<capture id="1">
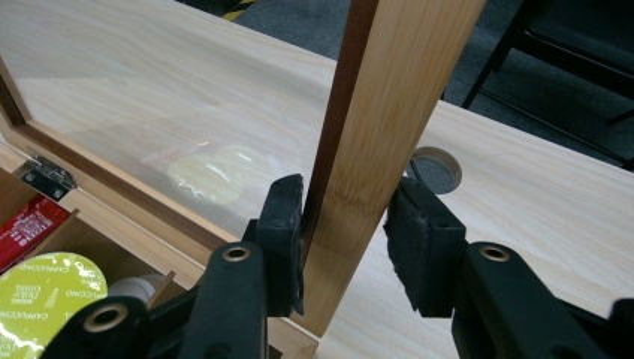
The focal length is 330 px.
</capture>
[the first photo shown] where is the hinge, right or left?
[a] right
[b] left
[b] left

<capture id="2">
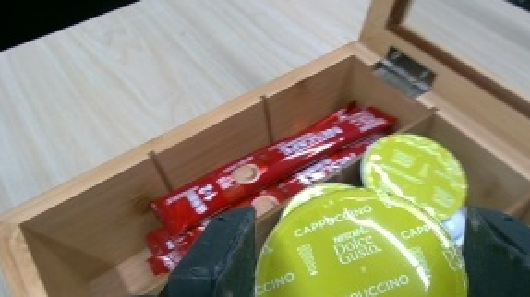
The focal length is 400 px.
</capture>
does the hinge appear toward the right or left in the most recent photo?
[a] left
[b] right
[b] right

